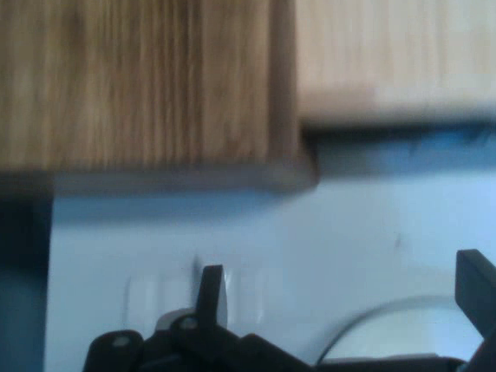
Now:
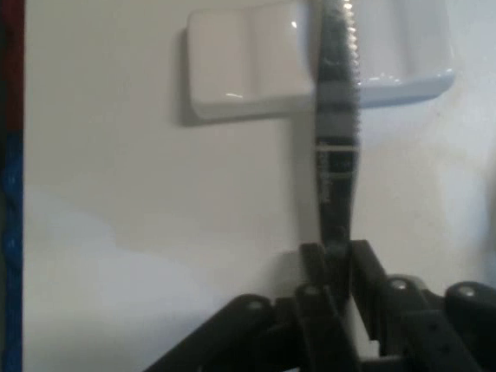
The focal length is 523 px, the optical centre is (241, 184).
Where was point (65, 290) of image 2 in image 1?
out of view
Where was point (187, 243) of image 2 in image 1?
out of view
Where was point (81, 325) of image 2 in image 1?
out of view
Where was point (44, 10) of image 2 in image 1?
[59, 266]
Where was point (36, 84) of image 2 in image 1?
[52, 308]
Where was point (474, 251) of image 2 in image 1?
out of view
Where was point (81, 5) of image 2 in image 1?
[78, 264]
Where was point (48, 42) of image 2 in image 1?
[60, 284]
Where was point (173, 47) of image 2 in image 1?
[124, 291]
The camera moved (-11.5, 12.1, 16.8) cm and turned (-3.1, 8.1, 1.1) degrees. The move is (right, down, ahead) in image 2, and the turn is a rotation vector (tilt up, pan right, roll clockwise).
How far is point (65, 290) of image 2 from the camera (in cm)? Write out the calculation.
Match in image 1: out of view, so can't triangulate
Depth ≈ 21.4 cm
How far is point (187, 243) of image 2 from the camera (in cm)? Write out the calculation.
Match in image 1: out of view, so can't triangulate
Depth ≈ 21.3 cm
